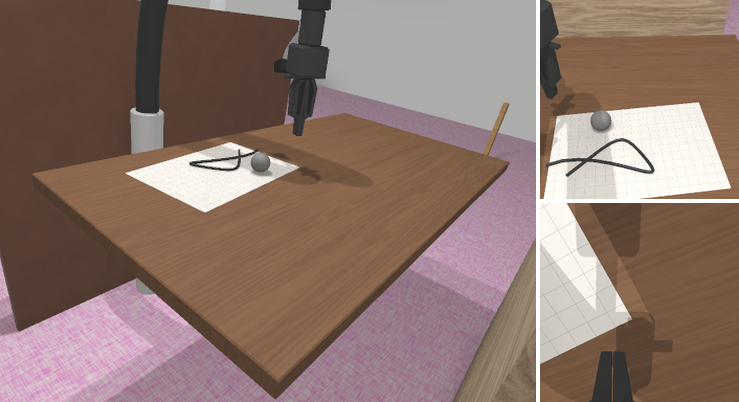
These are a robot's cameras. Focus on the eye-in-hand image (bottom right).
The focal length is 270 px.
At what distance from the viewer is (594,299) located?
205 mm

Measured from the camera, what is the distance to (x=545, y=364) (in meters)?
0.223

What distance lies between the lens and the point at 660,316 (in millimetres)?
218

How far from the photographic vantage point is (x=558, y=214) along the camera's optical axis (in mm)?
179

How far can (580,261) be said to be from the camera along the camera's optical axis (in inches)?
7.58

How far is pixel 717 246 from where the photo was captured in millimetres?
202

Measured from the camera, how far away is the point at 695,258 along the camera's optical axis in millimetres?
203

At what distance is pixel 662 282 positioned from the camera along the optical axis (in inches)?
8.16

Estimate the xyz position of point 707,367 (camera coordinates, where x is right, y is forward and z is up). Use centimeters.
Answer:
(5.8, 24.2, -5.7)

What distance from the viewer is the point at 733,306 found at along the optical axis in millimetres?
222
